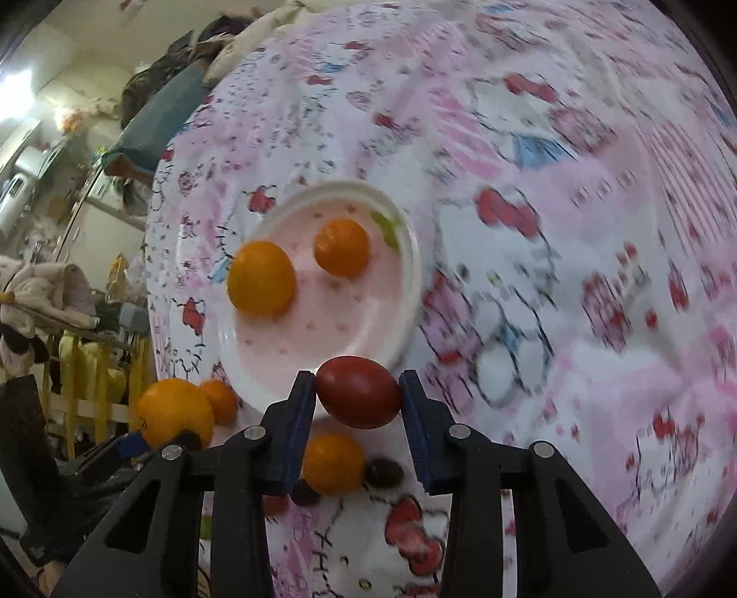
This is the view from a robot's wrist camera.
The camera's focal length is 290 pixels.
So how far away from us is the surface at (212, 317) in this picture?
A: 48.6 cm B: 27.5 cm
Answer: B
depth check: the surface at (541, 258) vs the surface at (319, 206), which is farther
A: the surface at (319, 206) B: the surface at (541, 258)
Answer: A
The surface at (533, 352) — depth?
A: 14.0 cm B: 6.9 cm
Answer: A
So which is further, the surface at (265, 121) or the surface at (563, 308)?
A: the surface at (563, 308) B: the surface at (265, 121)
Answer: B
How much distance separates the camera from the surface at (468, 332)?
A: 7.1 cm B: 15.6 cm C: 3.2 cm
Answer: B
